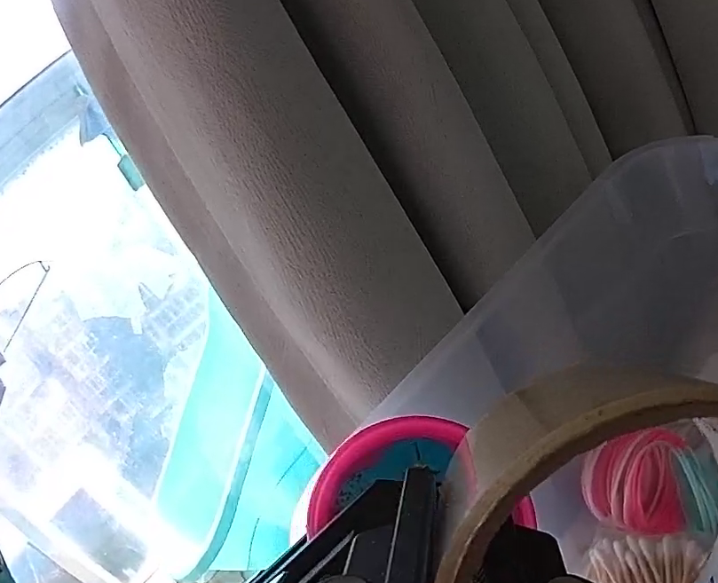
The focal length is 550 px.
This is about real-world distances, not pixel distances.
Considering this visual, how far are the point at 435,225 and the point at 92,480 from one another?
4.511 ft

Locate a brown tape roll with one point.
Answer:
[650,417]

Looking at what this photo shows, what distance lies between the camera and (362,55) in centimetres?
22.9

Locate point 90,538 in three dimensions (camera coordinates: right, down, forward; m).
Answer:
(-0.787, 0.663, 1.298)

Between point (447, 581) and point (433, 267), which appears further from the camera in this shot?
point (433, 267)

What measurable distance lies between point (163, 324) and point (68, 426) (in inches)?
14.85

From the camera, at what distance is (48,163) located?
1116 millimetres

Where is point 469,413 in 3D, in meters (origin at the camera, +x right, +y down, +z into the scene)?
(0.051, 0.056, 0.245)

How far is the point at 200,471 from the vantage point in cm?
106.7

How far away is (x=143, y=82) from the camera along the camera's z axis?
0.679 ft

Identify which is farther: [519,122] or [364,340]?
[519,122]

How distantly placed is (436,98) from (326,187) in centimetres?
7.0

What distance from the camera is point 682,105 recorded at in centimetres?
36.8

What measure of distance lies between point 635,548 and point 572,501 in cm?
5.3

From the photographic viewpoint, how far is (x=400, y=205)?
0.822ft

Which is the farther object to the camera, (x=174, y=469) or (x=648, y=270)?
(x=174, y=469)

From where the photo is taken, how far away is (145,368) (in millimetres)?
1290

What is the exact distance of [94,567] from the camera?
1310 millimetres
